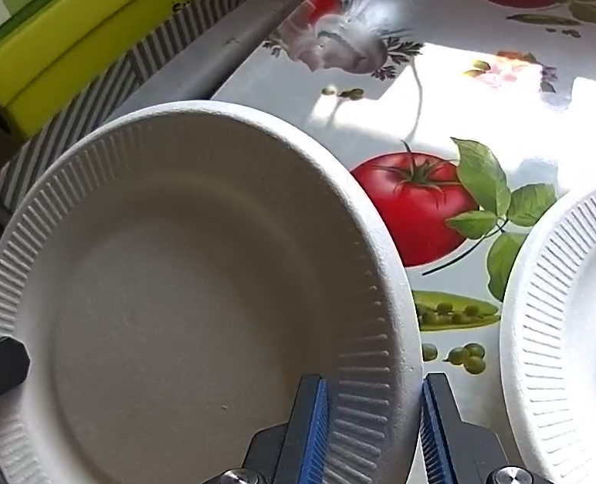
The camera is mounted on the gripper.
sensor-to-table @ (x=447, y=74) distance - 26.5 cm
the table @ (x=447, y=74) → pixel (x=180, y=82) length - 20.8 cm
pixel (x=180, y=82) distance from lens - 35.9 cm
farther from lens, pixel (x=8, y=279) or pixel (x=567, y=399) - Pixel (x=8, y=279)
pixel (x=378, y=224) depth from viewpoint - 13.1 cm
